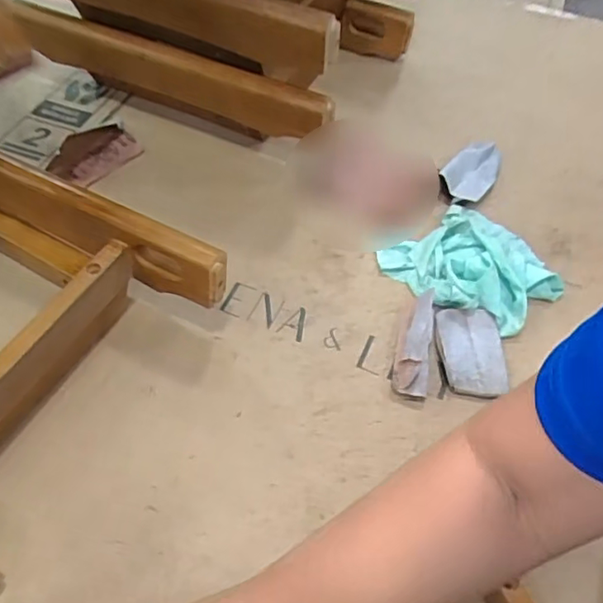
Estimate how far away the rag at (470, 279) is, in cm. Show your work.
Edge pixels: (377, 250), (518, 333)
Physical size ≈ 18.6 cm
Apparent size = √((518 − 377)² + (333 − 250)²) = 164 px
Focal length ≈ 580 px
Distance = focal length × physical size / apparent size = 580 × 18.6 / 164 = 65.8 cm
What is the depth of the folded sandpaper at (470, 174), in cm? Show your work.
Edge pixels: (438, 172), (499, 172)
Physical size ≈ 7.8 cm
Apparent size = 499 − 438 = 61 px
Distance = focal length × physical size / apparent size = 580 × 7.8 / 61 = 74.2 cm
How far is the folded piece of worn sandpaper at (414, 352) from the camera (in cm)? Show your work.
Edge pixels: (424, 292), (414, 400)
Physical size ≈ 11.3 cm
Apparent size = √((424 − 414)² + (400 − 292)²) = 108 px
Distance = focal length × physical size / apparent size = 580 × 11.3 / 108 = 60.7 cm
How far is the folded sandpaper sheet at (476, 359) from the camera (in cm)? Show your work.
Edge pixels: (461, 309), (480, 398)
Physical size ≈ 9.6 cm
Apparent size = √((480 − 461)² + (398 − 309)²) = 91 px
Distance = focal length × physical size / apparent size = 580 × 9.6 / 91 = 61.2 cm
